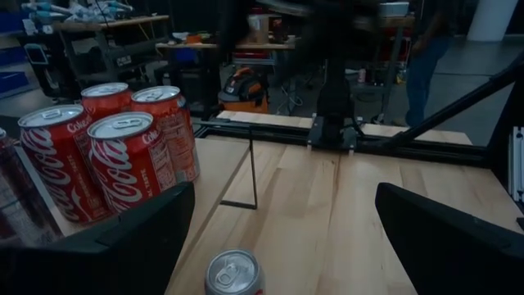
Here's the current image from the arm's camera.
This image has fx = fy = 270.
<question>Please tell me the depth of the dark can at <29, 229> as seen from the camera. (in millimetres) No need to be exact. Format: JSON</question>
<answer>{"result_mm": 237}</answer>
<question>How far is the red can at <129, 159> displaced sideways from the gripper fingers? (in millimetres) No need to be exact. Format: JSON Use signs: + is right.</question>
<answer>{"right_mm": -123}</answer>
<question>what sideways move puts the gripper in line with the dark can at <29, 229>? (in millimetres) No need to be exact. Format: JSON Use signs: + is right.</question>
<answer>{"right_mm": -222}</answer>
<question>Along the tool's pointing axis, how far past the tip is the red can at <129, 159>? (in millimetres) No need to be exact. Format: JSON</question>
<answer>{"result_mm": 109}</answer>
